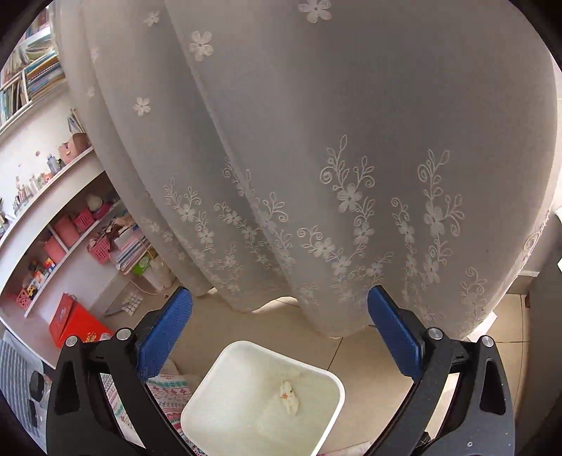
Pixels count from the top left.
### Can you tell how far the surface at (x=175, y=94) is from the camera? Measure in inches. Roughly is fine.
Around 12 in.

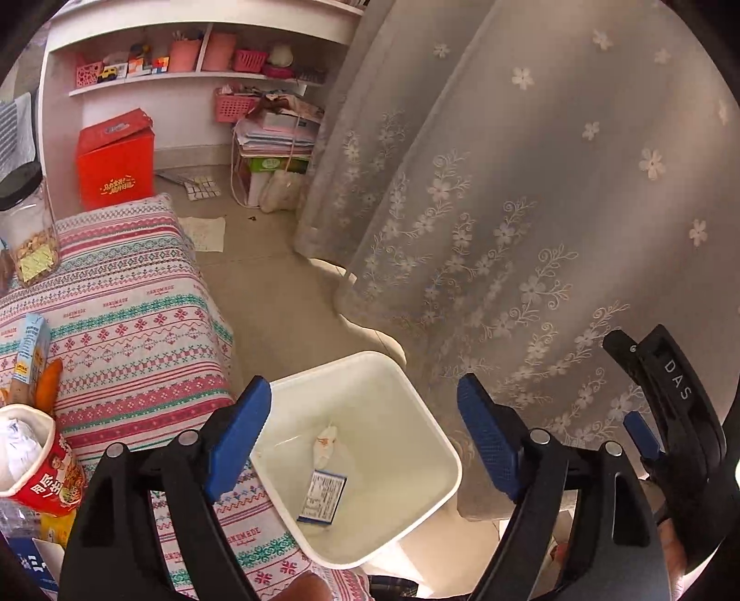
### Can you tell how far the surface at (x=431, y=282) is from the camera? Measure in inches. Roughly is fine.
Around 23 in.

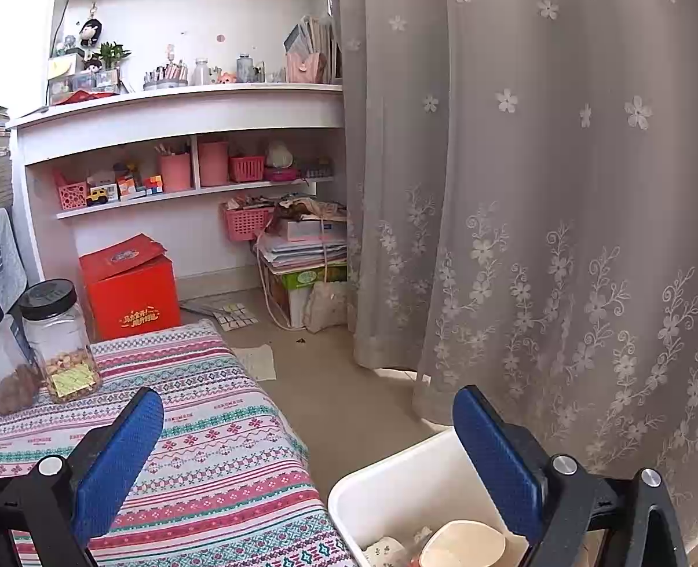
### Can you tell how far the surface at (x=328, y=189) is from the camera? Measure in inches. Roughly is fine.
Around 51 in.

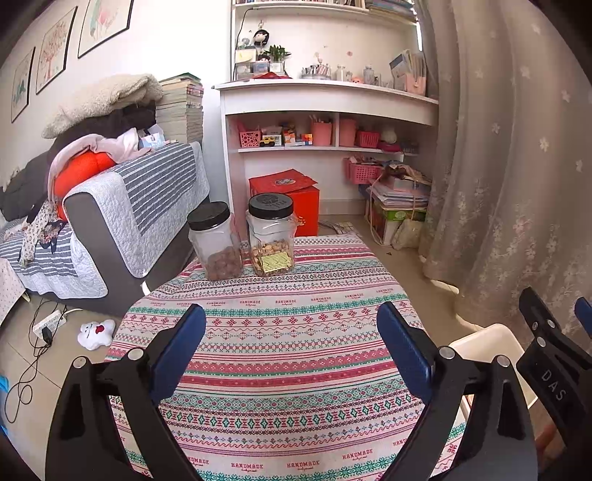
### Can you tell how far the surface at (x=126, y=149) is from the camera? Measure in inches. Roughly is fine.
Around 23 in.

